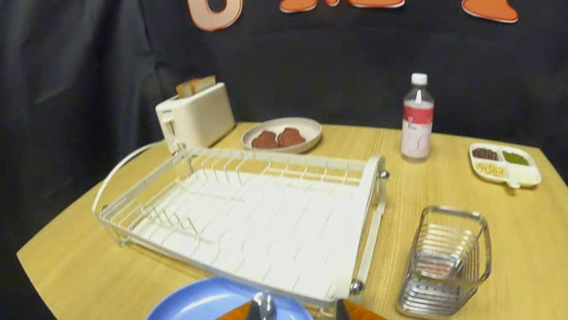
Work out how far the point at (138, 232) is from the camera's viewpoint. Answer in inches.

15.8

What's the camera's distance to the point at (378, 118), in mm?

710

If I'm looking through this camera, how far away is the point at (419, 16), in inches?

20.1

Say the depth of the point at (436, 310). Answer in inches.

7.2

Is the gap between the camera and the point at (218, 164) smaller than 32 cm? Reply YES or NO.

NO

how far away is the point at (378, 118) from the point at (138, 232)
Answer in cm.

64.4

